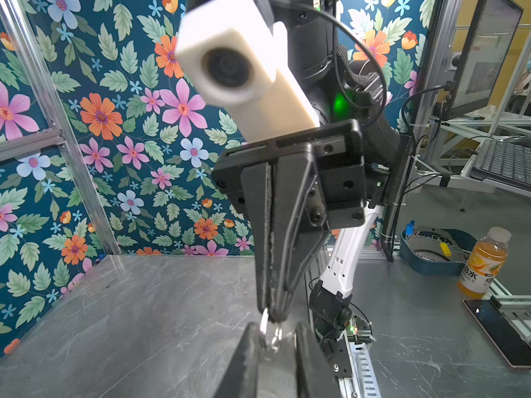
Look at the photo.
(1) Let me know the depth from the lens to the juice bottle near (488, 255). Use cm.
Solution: That's 58.0 centimetres.
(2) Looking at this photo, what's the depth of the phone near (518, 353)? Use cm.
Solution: I'd estimate 51.6 centimetres.
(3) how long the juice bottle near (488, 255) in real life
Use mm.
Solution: I'd guess 201 millimetres.
